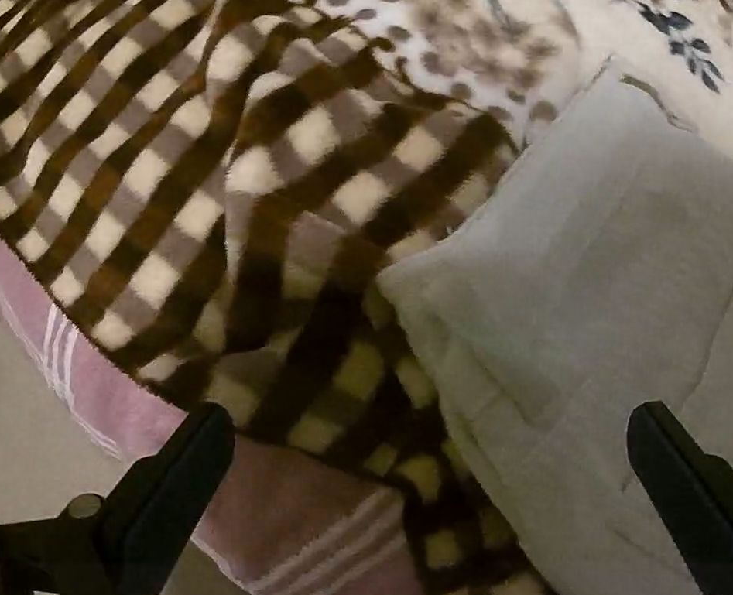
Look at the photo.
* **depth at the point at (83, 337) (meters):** 0.18
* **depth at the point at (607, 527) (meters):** 0.14
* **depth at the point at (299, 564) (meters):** 0.16
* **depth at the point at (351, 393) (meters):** 0.16
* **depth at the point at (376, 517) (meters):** 0.16
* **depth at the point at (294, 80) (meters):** 0.16
